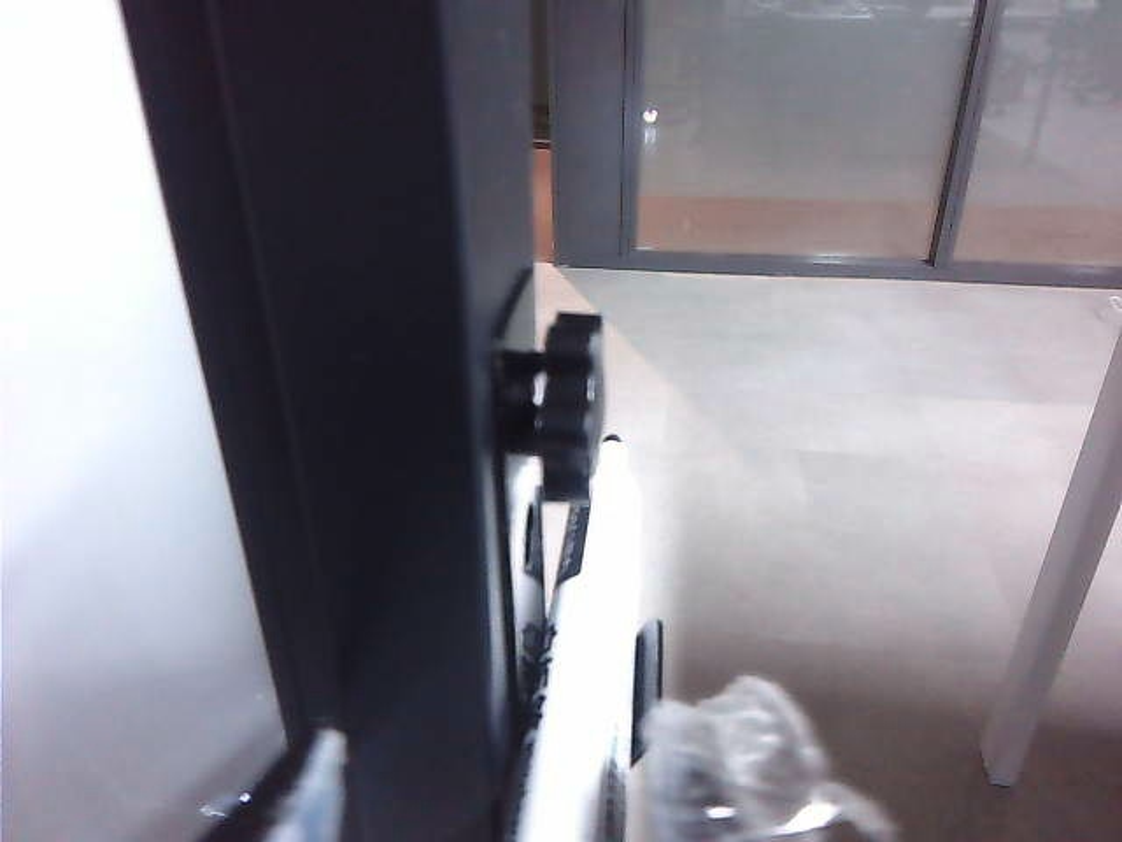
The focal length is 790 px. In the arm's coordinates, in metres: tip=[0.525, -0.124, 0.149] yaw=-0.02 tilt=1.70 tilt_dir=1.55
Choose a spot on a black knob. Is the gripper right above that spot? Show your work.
Black knob: at (565, 399)
Spot straight below the gripper: (496, 728)
Offset right in the image ~ 0.008 m
Offset up in the image ~ 0.010 m
Image right, in the arm's axes = (cos(yaw), sin(yaw)) = (cos(-0.02), sin(-0.02)) = (1.000, -0.020)
Image up, in the arm's axes = (-sin(yaw), cos(yaw)) = (0.020, 1.000)
Move = offset right * image right + offset up * image up = 0.008 * (1.000, -0.020) + 0.010 * (0.020, 1.000) = (0.008, 0.010) m
Target = tip + move = (0.525, -0.124) + (0.008, 0.010) = (0.533, -0.114) m
Length of the move = sqrt(0.008**2 + 0.010**2) = 0.013 m
Lined up (within 0.02 m)? 0.013 < 0.02, so yes
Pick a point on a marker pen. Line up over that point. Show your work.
Marker pen: at (588, 616)
Spot straight below the gripper: (496, 728)
Offset right in the image ~ 0.010 m
Offset up in the image ~ 0.030 m
Image right, in the arm's axes = (cos(yaw), sin(yaw)) = (cos(-0.02), sin(-0.02)) = (1.000, -0.020)
Image up, in the arm's axes = (-sin(yaw), cos(yaw)) = (0.020, 1.000)
Move = offset right * image right + offset up * image up = 0.010 * (1.000, -0.020) + 0.030 * (0.020, 1.000) = (0.011, 0.030) m
Target = tip + move = (0.525, -0.124) + (0.011, 0.030) = (0.536, -0.094) m
Length of the move = sqrt(0.011**2 + 0.030**2) = 0.032 m
Already lined up (within 0.02 m)? 0.032 >= 0.02, so no
